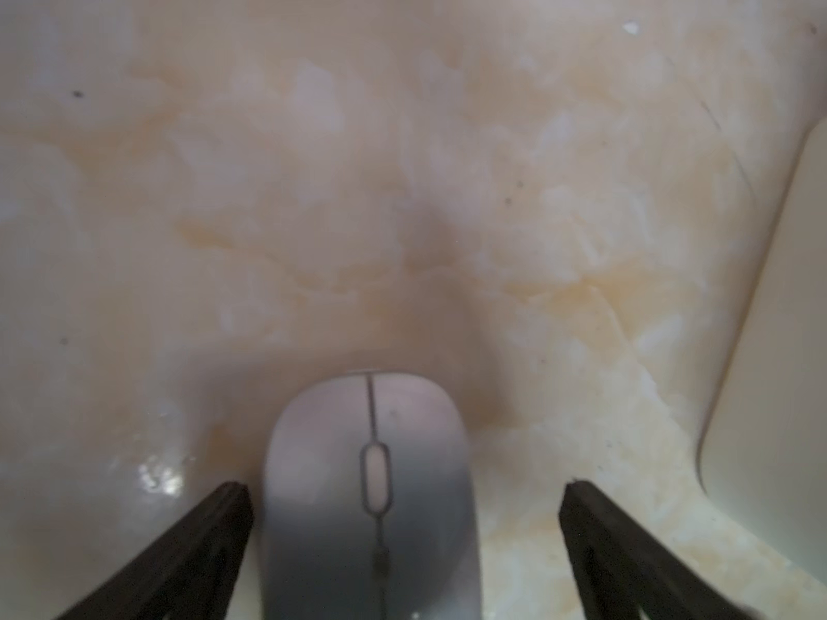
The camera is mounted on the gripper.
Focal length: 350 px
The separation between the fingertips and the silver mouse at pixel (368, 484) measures 1.5 cm.
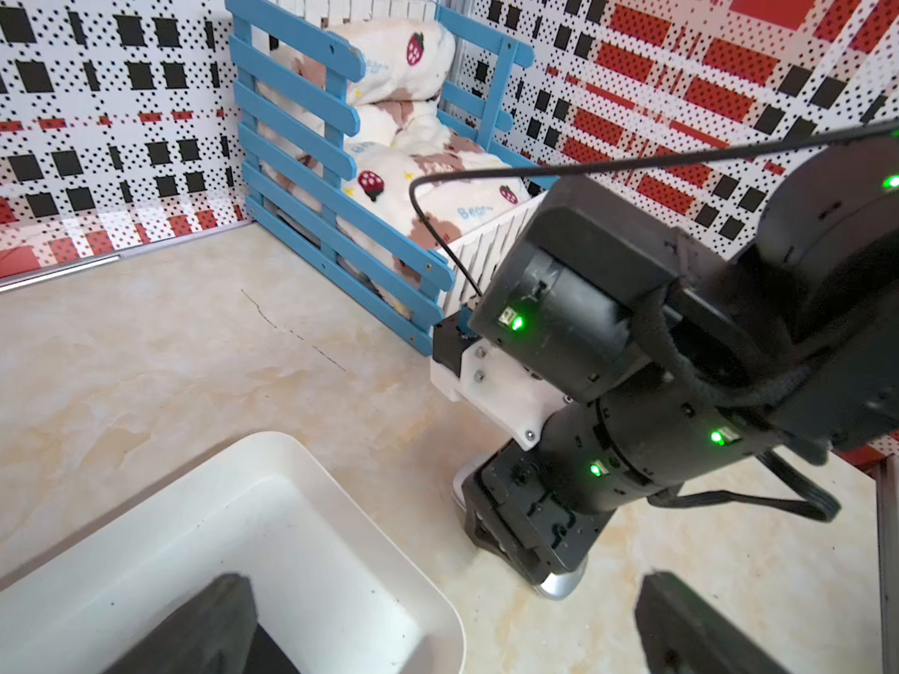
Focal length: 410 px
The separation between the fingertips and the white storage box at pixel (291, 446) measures 21.4 cm.
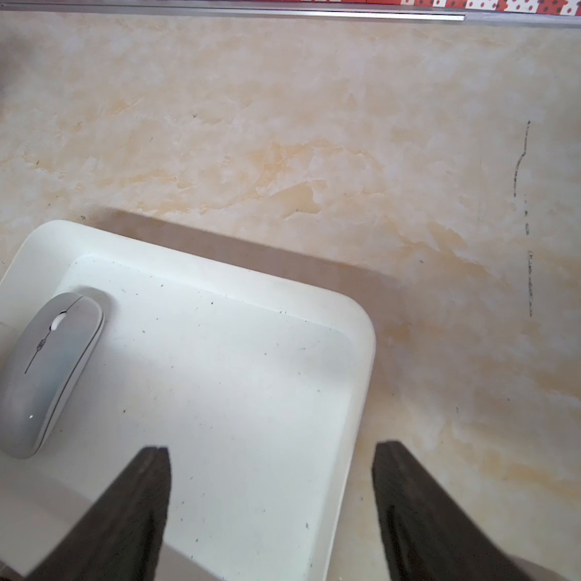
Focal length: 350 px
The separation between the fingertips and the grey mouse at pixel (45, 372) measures 21.5 cm.
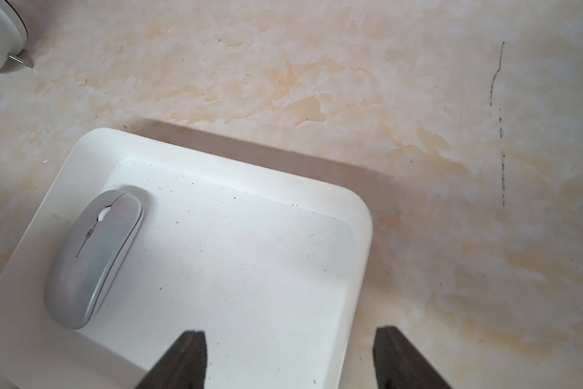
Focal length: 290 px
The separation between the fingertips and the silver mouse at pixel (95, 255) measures 21.2 cm.
